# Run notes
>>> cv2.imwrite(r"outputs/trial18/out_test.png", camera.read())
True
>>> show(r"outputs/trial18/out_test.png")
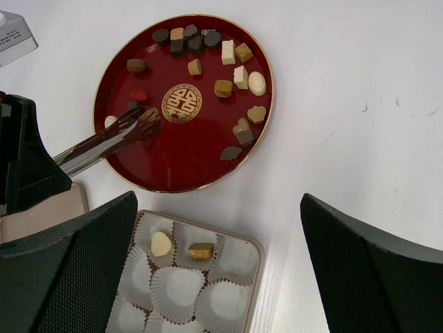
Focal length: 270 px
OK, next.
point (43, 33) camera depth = 22.4 inches
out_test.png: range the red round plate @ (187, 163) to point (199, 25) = 9.7 inches
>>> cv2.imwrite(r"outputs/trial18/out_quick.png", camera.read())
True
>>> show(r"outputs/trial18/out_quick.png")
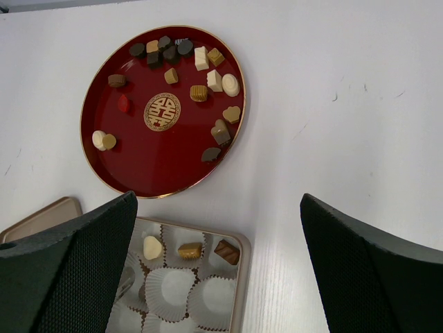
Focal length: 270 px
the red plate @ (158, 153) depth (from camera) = 17.6 inches
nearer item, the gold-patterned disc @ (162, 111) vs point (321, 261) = point (321, 261)
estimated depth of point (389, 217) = 13.4 inches
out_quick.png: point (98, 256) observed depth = 4.1 inches
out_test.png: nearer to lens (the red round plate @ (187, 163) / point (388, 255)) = point (388, 255)
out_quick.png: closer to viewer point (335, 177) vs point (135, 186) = point (335, 177)
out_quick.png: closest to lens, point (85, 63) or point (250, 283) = point (250, 283)
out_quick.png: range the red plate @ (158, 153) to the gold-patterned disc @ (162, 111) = 3.0 inches
